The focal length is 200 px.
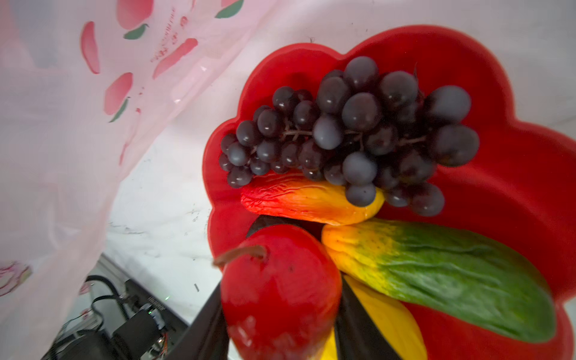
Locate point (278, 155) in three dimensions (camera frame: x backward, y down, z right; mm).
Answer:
(-144, -12, -2)

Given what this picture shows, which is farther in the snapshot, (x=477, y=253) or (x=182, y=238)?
(x=182, y=238)

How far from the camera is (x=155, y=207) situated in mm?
329

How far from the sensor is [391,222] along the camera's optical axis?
14.2cm

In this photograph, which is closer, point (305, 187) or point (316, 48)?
point (316, 48)

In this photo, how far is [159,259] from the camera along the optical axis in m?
0.358

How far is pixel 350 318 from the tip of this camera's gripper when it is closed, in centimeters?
4.0

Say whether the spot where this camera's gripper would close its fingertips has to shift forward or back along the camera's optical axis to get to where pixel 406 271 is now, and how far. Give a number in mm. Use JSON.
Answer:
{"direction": "forward", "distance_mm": 24}

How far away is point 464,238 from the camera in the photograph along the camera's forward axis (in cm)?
11.1

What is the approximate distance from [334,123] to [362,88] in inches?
0.87

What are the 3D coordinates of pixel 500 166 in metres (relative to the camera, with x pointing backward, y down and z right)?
(-0.113, -0.003, 0.123)

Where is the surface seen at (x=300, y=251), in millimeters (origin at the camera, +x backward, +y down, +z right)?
(-73, 26, 7)

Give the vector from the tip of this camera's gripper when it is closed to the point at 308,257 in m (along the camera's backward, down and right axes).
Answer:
(0.024, -0.023, 0.009)

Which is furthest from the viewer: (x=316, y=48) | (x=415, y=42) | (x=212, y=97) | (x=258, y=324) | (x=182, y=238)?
(x=182, y=238)

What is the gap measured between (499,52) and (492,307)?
0.441ft

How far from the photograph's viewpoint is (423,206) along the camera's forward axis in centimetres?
11.2

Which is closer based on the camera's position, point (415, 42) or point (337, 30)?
point (415, 42)

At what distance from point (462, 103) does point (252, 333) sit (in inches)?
4.57

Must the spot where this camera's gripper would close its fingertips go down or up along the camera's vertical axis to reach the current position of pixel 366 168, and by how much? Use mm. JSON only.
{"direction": "up", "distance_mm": 53}

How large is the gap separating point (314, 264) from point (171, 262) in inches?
13.96

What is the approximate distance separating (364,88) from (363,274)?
4.44 inches

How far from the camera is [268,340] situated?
6.1 cm

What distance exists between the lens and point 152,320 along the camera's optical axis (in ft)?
1.227

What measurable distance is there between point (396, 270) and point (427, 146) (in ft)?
0.238

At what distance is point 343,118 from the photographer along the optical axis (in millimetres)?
104

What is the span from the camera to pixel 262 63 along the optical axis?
0.139m

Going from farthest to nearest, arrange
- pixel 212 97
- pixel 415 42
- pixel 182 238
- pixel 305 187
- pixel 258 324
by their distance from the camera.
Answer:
1. pixel 182 238
2. pixel 212 97
3. pixel 305 187
4. pixel 415 42
5. pixel 258 324
